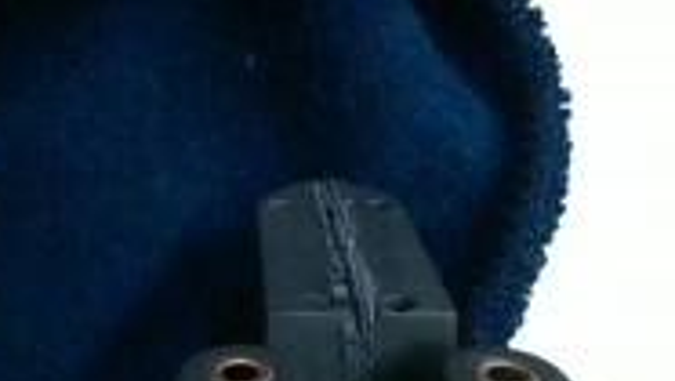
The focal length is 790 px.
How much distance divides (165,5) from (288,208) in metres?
0.04

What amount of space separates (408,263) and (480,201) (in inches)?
1.17

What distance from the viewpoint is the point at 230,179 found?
108 mm

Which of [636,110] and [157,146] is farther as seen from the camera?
[636,110]

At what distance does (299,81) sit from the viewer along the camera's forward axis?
0.12 meters

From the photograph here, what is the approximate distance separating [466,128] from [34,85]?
6.0 centimetres

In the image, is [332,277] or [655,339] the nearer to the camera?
[332,277]

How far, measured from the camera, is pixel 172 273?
99mm

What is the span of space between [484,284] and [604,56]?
2.80 inches

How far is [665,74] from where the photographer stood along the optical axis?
0.16 m

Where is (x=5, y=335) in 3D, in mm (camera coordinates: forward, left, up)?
(91, 40, -17)

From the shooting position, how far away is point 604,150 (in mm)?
146

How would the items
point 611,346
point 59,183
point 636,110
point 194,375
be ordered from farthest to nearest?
point 636,110, point 611,346, point 59,183, point 194,375

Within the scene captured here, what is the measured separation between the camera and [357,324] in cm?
7.7

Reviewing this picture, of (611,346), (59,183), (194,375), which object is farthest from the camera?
(611,346)

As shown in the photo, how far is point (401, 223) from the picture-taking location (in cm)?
9.3

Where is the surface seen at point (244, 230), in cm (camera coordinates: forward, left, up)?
(10.5, 1.3, -0.5)

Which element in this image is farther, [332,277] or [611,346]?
[611,346]

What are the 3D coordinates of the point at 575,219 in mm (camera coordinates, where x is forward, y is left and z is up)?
(138, -40, -5)

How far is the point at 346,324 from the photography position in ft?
0.25

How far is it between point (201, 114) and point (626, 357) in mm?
77

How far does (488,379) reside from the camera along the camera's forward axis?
0.231ft

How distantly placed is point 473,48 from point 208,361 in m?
0.07
